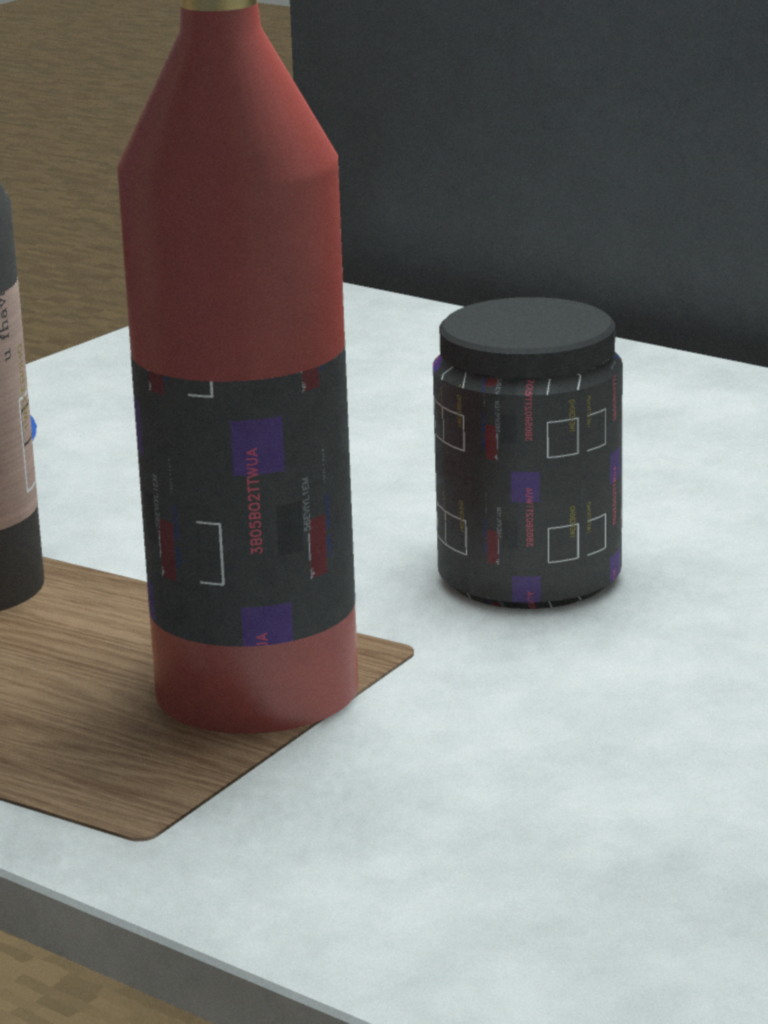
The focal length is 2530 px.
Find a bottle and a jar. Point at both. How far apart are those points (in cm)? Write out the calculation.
Bottle: pixel (239, 384), depth ≈ 99.7 cm
Jar: pixel (528, 452), depth ≈ 113.1 cm
Difference in the image plane ≈ 12.4 cm
Depth difference = 113.1 − 99.7 = 13.4 cm
Total distance = √(difference in the image plane² + depth difference²) = √(12.4² + 13.4²) = 18.3 cm
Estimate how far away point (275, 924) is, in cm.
91.6
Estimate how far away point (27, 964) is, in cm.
242.1
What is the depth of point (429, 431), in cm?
139.0
